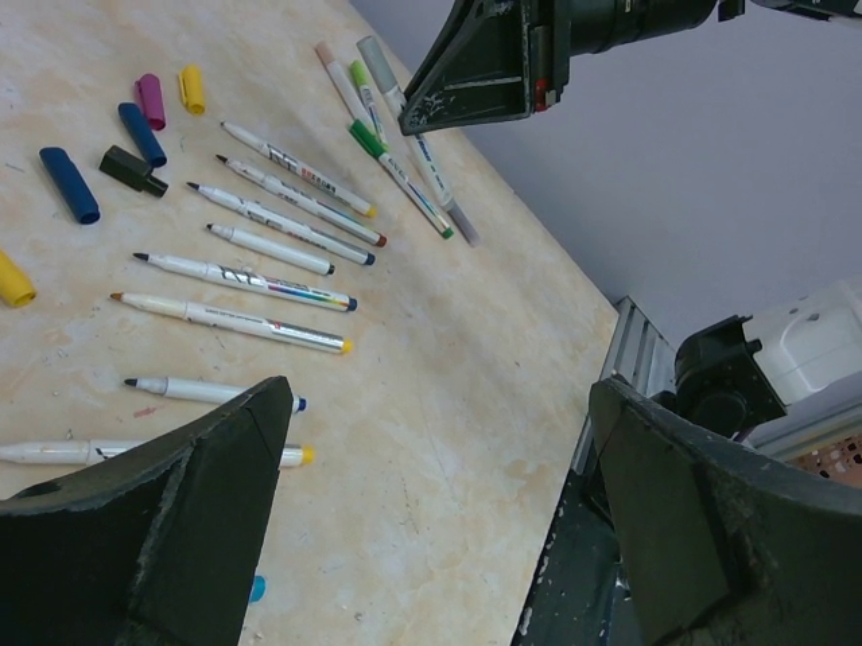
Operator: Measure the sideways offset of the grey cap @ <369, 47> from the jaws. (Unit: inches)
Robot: Close to 1.7 inches to the left.
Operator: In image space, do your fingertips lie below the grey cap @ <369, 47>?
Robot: Yes.
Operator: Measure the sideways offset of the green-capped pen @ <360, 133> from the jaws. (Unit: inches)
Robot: Close to 3.0 inches to the left.
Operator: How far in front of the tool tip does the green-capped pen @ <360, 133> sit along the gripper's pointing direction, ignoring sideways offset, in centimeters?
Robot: Roughly 37.0 centimeters ahead of the tips.
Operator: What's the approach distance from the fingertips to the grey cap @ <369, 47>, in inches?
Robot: The grey cap @ <369, 47> is 9.4 inches ahead.
